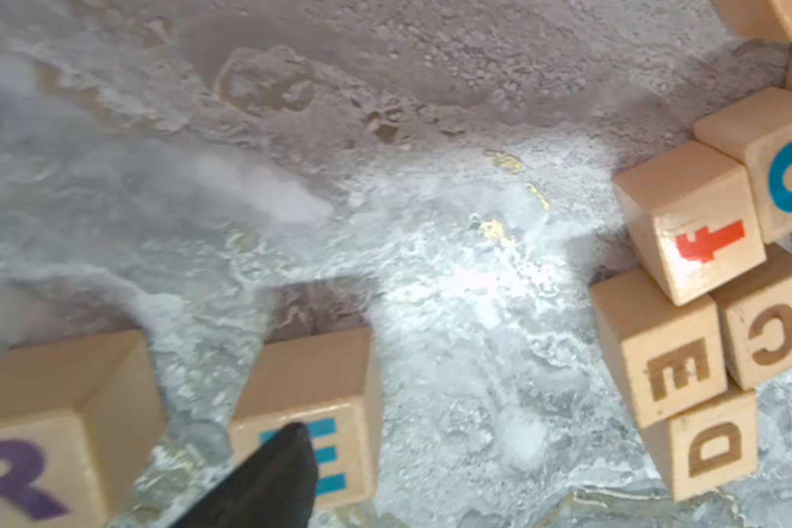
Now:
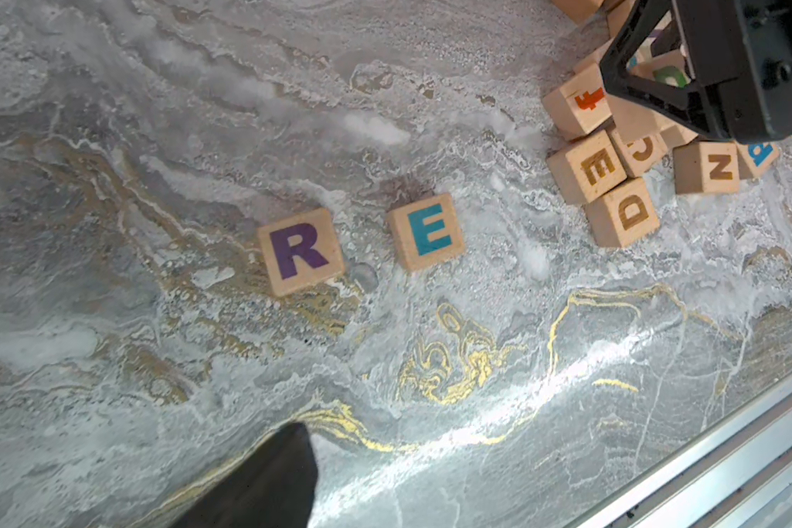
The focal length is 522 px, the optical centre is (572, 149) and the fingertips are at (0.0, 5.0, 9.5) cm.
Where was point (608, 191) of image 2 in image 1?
[683, 412]
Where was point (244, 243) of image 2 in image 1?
out of view
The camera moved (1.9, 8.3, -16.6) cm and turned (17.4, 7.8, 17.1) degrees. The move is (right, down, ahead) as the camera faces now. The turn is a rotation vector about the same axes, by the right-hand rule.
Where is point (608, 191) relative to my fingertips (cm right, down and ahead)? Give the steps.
Same point in image 1: (683, 412)
Lens distortion: small
Corrected for the turn = (683, 412) rotated by (-17.4, -7.8, -17.1) degrees = (739, 591)
Shift in y = 591 − 191 = 400 px
Pixels from centre = 591 − 149 = 442 px
Depth = (focal length × move down − pixels from centre × move ahead) ÷ shift = (522 × 8.3 − 442 × (-16.6)) ÷ 400 = (4332.6 − (-7337.2)) ÷ 400 = 11669.8 ÷ 400 = 29.2 cm
Right of the camera ≈ 2.0 cm
Down from the camera ≈ 2.2 cm
Offset = (right, down, depth) − fingertips = (2.0, 2.2, 29.2) − (0.0, 5.0, 9.5) = (2.0, -2.8, 19.7) cm
Between the fingers? no
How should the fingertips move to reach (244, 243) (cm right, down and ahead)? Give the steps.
Same point in image 1: out of view, so can't triangulate
Depth ≈ 24.5 cm
Right of the camera ≈ -15.4 cm
Down from the camera ≈ 4.2 cm
Offset = (right, down, depth) − fingertips = (-15.4, 4.2, 24.5) − (0.0, 5.0, 9.5) = (-15.4, -0.8, 15.0) cm
Between the fingers? no
